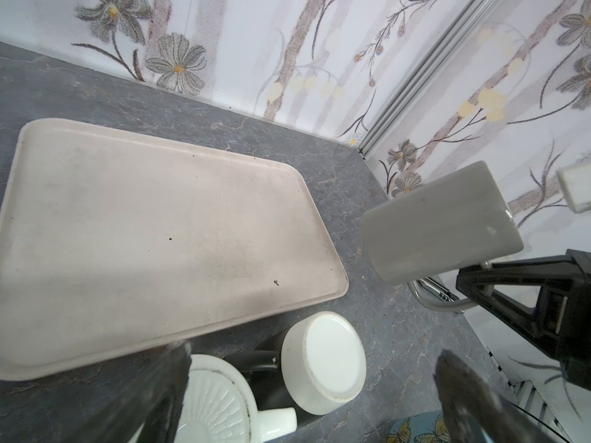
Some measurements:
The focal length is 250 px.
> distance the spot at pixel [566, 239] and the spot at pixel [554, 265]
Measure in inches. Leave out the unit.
18.9
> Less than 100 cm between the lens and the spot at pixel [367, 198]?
yes
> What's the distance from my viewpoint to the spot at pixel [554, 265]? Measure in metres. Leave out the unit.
0.178
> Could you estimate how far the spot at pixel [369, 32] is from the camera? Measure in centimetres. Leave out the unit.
57.2
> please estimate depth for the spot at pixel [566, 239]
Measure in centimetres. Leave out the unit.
48.3
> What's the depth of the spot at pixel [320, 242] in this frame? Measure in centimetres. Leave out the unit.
43.8
